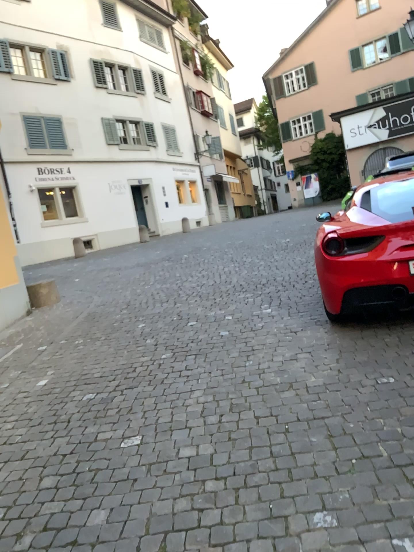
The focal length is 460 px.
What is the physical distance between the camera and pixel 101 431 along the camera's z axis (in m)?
3.01

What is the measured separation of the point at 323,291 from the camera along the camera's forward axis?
403 centimetres

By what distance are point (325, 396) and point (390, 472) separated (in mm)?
808

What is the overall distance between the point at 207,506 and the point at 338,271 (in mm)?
2211

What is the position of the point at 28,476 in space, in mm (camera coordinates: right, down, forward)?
(-1013, 1176, 2623)

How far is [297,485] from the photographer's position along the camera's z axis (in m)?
2.12

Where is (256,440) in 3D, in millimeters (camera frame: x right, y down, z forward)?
(282, 945, 2564)

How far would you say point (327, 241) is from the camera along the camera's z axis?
3.91 meters

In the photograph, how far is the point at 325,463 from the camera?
7.35ft

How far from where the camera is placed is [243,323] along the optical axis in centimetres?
481

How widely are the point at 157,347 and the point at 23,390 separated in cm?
130

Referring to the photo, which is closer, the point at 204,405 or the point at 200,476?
the point at 200,476

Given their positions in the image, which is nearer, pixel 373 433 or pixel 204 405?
pixel 373 433

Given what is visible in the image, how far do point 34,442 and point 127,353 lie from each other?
165cm

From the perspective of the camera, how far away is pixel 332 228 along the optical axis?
397 cm

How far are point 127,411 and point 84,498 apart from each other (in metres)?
0.93

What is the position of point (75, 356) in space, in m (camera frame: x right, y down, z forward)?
(-1.37, 0.90, 4.84)

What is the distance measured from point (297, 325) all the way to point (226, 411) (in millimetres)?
1656

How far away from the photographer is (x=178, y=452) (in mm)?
2576

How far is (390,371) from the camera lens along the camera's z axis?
308cm
